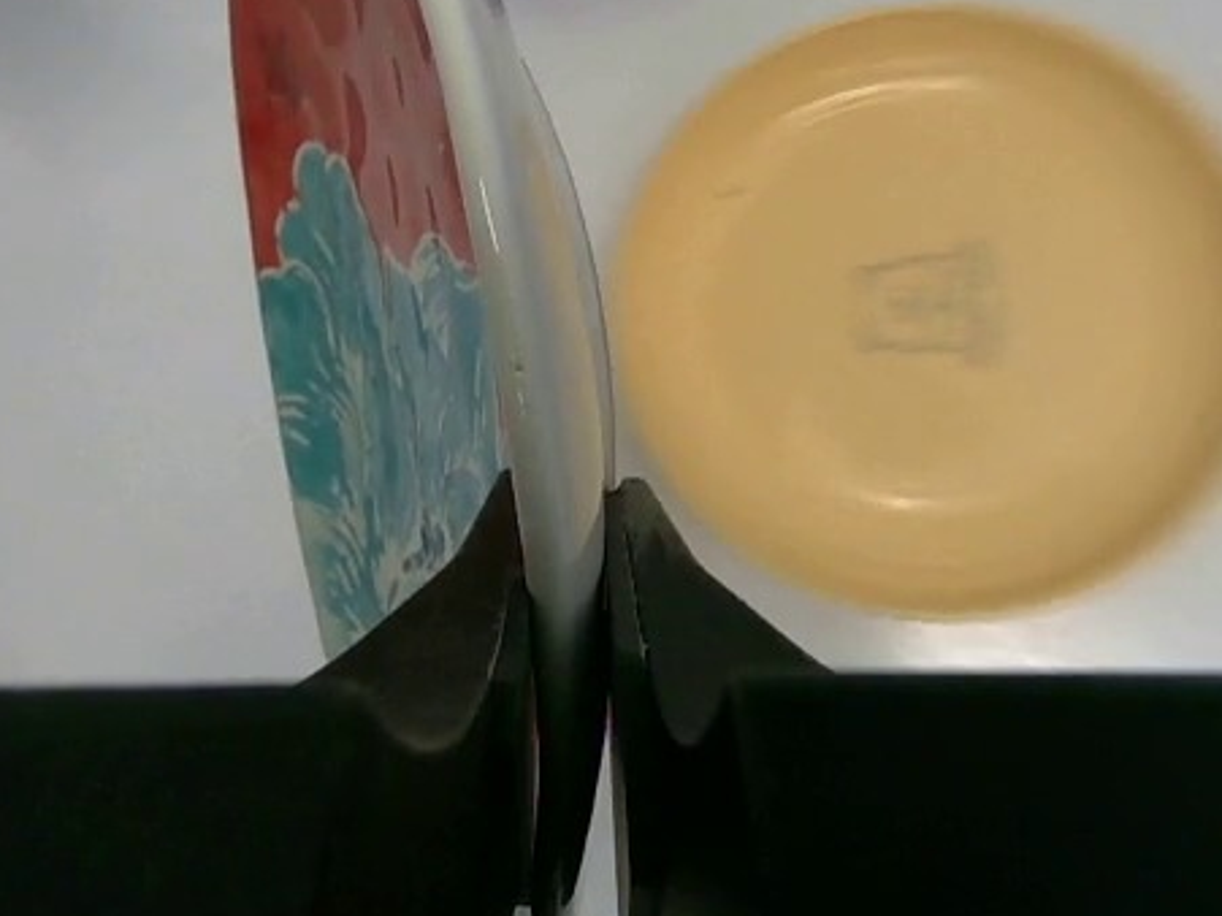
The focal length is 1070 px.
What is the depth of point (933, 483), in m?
0.33
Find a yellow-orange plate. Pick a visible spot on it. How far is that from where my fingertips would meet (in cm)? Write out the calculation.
Where the fingertips would meet: at (574, 496), depth ≈ 14.9 cm
Yellow-orange plate: at (944, 288), depth ≈ 34.4 cm
Ahead = object depth - fingertip depth = 34.4 - 14.9 = 19.5 cm
Right of the fingertips ≈ 11.6 cm
Down from the fingertips ≈ -3.9 cm
Straight-line distance = √(ahead² + right² + down²) = √(19.5² + 11.6² + (-3.9)²) = 23.0 cm
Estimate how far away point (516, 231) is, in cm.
10.0
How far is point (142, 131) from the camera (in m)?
0.44
